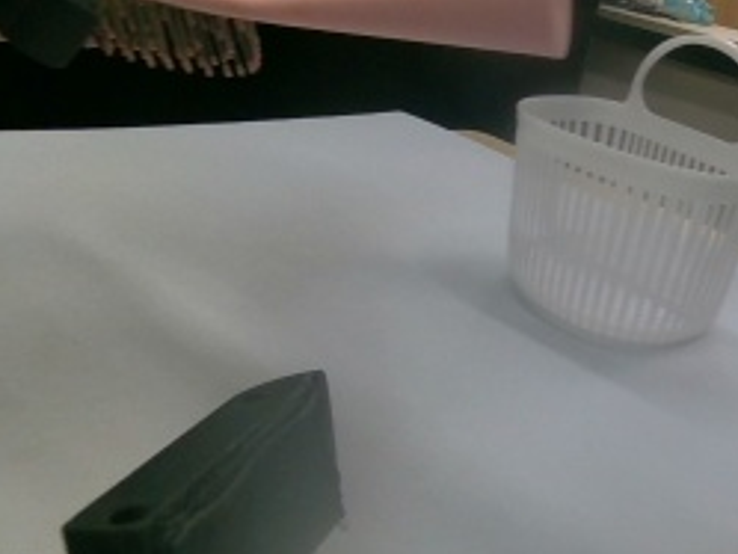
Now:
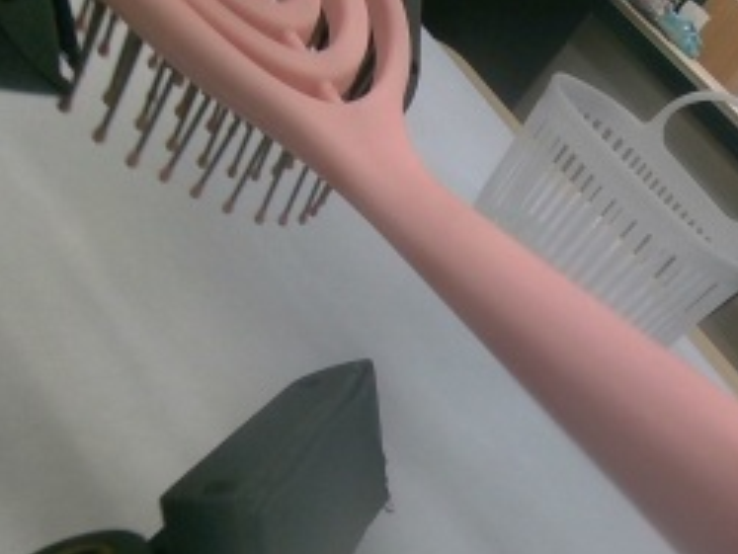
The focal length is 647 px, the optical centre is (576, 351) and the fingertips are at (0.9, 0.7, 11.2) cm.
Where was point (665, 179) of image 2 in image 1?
[663, 140]
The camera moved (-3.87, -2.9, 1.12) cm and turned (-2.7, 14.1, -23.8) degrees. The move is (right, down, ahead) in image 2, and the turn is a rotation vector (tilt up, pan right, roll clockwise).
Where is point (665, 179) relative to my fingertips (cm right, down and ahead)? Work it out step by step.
Same point in image 1: (663, 140)
Lens distortion: small
Corrected for the turn = (663, 140) rotated by (2.7, -14.1, 23.8) degrees = (592, 131)
Parallax in x = 592 - 665 = -73 px
Pixels from centre = 592 - 576 = 16 px
Depth = (focal length · move right - pixels from centre · move ahead) / parallax = (647 · (-3.87) - 16 · 1.12) / (-73) = (-2503.89 - 17.92) / (-73) = -2521.81 / (-73) = 34.5 cm
Right of the camera = (x - centre x) · depth / focal length = (665 - 576) · 34.5 / 647 = 4.7 cm
Down from the camera = (y - centre y) · depth / focal length = (179 - 351) · 34.5 / 647 = -9.2 cm
From the fingertips = (right, down, depth) - fingertips = (4.7, -9.2, 34.5) - (0.9, 0.7, 11.2) = (3.8, -9.9, 23.3) cm
Between the fingers? no
